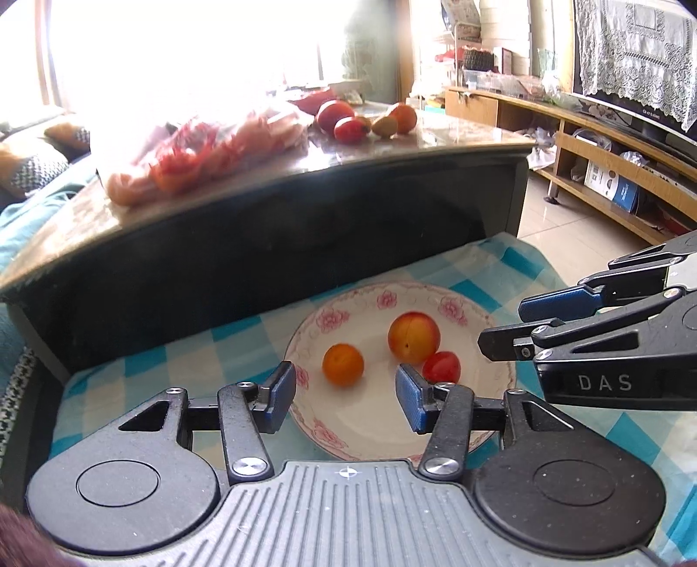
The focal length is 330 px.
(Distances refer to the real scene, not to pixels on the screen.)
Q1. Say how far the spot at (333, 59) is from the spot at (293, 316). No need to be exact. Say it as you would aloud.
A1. Two hundred forty-four centimetres

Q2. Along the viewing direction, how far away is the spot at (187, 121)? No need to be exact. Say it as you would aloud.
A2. Twenty-two centimetres

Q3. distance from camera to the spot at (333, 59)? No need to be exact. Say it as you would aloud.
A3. One hundred ninety-eight centimetres

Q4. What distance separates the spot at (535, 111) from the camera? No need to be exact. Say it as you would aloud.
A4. One hundred nine centimetres

